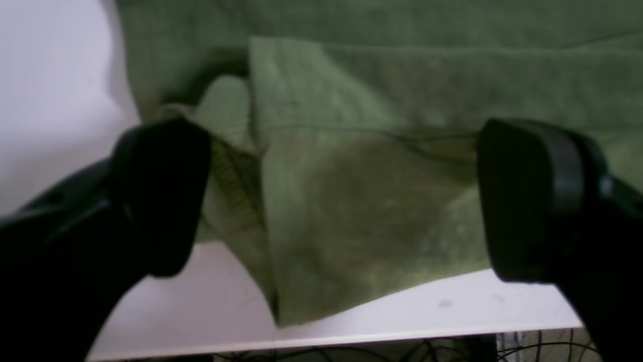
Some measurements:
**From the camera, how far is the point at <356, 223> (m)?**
It's roughly 0.113 m from the lens.

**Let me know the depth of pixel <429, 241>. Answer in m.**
Looks like 0.113 m.

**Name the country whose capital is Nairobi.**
Kenya

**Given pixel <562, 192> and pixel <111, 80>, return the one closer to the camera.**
Pixel <562, 192>, I think.

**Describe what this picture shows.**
A piece of folded, rumpled fabric lies on a flat surface between two dark gripper fingers, with some cables visible beyond the edge.

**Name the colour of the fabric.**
The fabric is dark green.

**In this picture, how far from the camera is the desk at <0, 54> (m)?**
The depth is 0.151 m.

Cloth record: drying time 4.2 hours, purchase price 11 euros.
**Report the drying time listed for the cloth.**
The cloth's listed drying time is 4.2 hours.

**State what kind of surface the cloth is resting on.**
It is resting on a flat white tabletop.

